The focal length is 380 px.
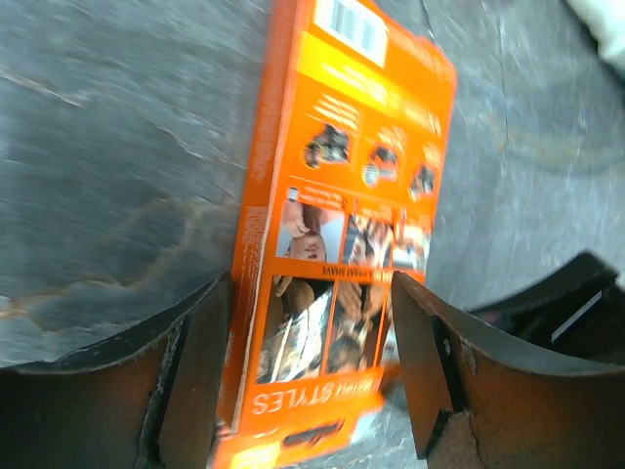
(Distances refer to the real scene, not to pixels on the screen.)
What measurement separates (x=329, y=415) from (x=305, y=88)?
0.133m

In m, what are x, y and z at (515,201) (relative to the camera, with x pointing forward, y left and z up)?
(0.311, -0.161, 0.028)

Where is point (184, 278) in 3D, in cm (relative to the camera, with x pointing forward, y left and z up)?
(14.2, 5.0, -1.6)

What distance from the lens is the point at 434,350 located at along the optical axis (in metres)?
0.095

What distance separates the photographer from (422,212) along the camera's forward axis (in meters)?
0.187

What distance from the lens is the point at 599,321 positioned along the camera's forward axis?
0.189 metres

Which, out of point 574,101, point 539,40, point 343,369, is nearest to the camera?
point 343,369

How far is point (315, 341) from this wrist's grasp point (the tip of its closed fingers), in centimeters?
2.3

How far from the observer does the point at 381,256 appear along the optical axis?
0.171m

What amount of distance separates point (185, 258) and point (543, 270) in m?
0.348

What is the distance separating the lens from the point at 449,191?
0.248m

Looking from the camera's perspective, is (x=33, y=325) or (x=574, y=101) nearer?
(x=33, y=325)

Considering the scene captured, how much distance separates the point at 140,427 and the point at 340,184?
10.8cm

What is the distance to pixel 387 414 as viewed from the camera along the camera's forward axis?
0.229 metres

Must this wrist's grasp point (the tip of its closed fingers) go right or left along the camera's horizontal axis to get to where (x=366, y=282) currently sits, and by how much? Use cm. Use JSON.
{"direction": "right", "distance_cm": 2.3}

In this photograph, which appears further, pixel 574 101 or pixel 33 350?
pixel 574 101

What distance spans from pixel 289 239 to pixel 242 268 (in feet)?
0.070

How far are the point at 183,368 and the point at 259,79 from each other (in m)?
0.114

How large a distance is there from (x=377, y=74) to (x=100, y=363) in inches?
5.58

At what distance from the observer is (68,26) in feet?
0.369

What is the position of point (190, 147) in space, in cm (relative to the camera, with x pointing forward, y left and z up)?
(13.9, 4.6, 3.2)

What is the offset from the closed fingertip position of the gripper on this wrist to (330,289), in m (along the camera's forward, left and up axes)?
(0.005, -0.007, -0.003)

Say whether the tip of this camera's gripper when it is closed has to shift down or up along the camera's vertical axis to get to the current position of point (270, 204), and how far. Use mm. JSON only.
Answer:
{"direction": "up", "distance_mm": 30}

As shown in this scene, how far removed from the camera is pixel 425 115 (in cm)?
17.9

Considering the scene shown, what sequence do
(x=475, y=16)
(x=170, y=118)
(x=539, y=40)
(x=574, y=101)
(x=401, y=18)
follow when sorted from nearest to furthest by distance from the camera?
(x=170, y=118) → (x=401, y=18) → (x=475, y=16) → (x=539, y=40) → (x=574, y=101)

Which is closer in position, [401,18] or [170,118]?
[170,118]

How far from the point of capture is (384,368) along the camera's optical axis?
0.180 metres
